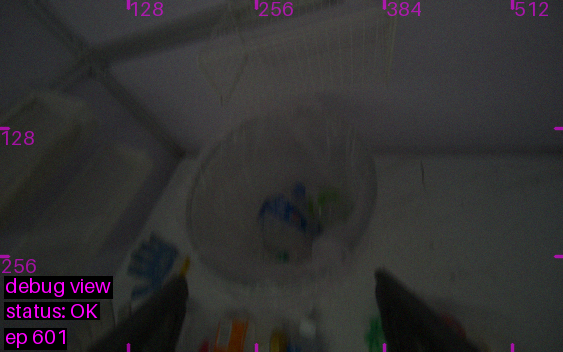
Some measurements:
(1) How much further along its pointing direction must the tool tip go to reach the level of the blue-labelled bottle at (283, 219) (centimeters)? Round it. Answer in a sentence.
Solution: Along the tool axis, the blue-labelled bottle at (283, 219) sits beyond the tool tip by 25 cm.
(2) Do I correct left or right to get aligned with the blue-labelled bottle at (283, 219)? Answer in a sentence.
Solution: With the gripper as reference, the blue-labelled bottle at (283, 219) sits to the right.
